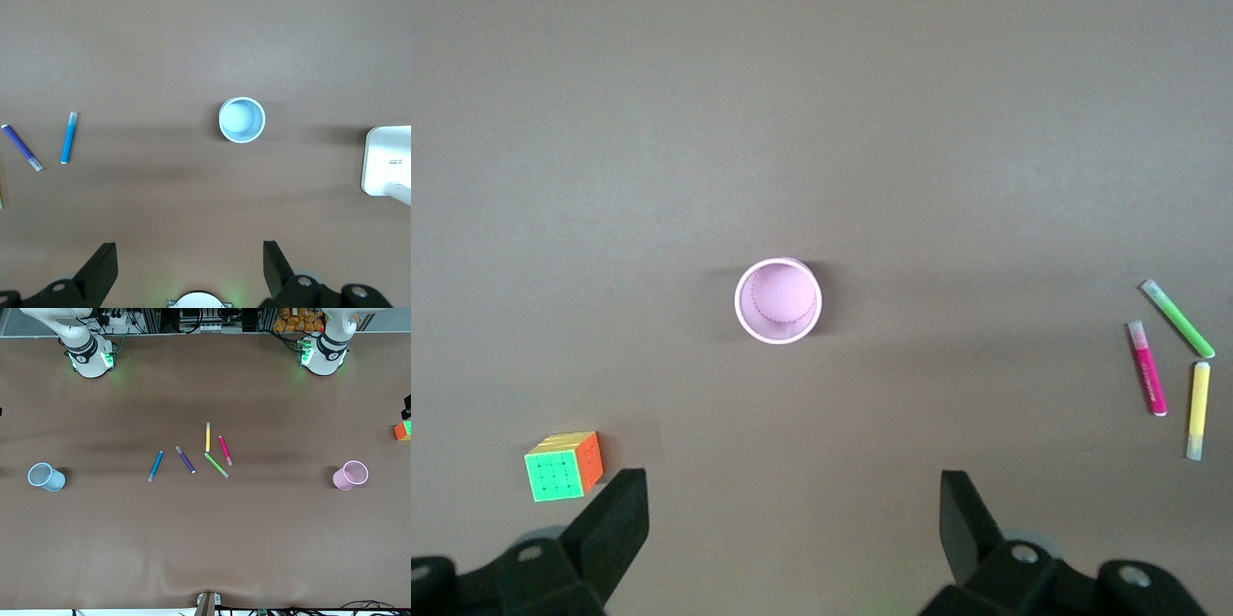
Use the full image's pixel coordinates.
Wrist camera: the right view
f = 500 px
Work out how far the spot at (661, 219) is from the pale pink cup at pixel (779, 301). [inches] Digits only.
6.8

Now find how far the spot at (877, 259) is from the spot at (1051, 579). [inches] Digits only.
20.7

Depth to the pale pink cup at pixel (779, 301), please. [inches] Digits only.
23.9

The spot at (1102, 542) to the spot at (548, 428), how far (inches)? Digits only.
29.7

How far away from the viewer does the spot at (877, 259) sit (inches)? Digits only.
24.0

